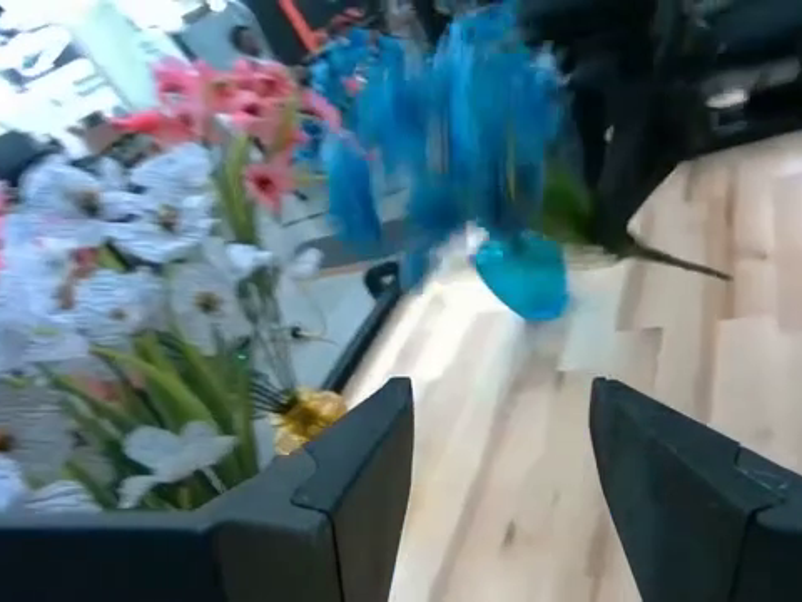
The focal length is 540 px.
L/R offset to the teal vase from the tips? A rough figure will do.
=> right: 5 cm
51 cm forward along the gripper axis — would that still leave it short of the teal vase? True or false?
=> false
